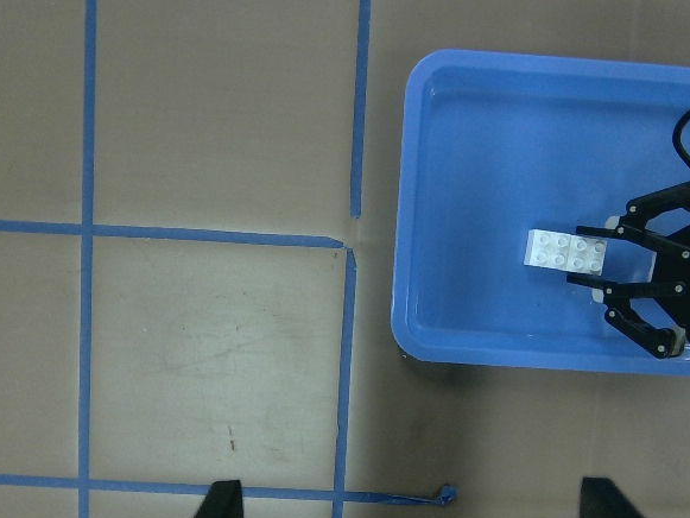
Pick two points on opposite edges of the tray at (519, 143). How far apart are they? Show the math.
True size ≈ 26.2 cm
Edge pixels: (567, 368), (586, 59)
Size in the image = √((586 - 567)² + (368 - 59)²) = 310 px
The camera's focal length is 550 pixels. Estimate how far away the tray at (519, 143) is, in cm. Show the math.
Depth = focal length · true size / size in the image = 550 · 26.2 / 310 = 46.5 cm
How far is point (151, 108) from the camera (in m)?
0.49
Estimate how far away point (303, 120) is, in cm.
48.9
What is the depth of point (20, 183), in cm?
49.0
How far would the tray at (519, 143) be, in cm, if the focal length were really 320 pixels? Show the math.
Depth = focal length · true size / size in the image = 320 · 26.2 / 310 = 27.0 cm
